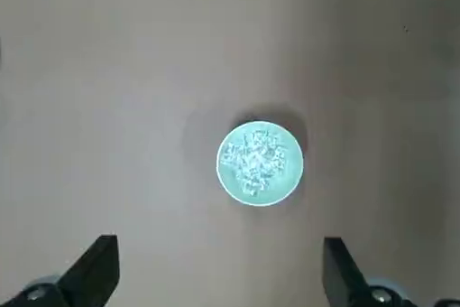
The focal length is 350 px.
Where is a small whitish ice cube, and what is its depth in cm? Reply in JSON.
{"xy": [256, 159], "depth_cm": 57.3}
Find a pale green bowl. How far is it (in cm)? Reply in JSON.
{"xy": [282, 184], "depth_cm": 56.9}
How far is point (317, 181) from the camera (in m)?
0.597
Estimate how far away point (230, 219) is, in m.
0.609
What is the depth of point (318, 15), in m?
0.558
